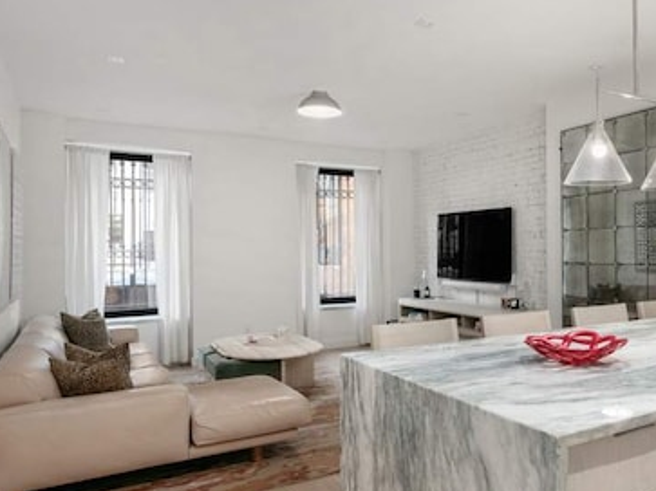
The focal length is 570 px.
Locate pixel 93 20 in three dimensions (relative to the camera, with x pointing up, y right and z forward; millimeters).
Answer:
(1278, -1301, 3599)

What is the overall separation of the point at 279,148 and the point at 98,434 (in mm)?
4430

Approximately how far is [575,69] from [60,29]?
336cm

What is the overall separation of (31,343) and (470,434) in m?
3.35

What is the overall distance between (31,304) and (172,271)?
4.21ft

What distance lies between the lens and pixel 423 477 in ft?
5.21

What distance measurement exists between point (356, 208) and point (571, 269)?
11.3ft

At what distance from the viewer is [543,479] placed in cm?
117

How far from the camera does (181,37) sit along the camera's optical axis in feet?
12.4

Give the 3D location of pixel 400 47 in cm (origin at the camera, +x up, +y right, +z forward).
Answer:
(129, 49, 375)

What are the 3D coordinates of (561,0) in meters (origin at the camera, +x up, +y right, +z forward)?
(1.30, 1.24, 2.90)

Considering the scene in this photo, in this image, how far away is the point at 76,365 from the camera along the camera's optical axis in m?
3.25

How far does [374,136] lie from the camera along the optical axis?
663 cm

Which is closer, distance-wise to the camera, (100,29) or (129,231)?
(100,29)

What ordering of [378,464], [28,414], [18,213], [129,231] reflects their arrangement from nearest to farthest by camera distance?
[378,464] < [28,414] < [18,213] < [129,231]

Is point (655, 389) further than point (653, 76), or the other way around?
point (653, 76)

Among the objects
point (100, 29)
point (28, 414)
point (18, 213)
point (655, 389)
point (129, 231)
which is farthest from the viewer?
point (129, 231)

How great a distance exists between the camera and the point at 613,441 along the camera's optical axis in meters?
1.21

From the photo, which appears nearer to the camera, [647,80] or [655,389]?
[655,389]

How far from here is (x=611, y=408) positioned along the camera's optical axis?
4.19 ft

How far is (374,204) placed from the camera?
745 cm

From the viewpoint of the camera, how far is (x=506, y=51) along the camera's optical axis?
12.2 feet

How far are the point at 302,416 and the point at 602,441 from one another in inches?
98.2
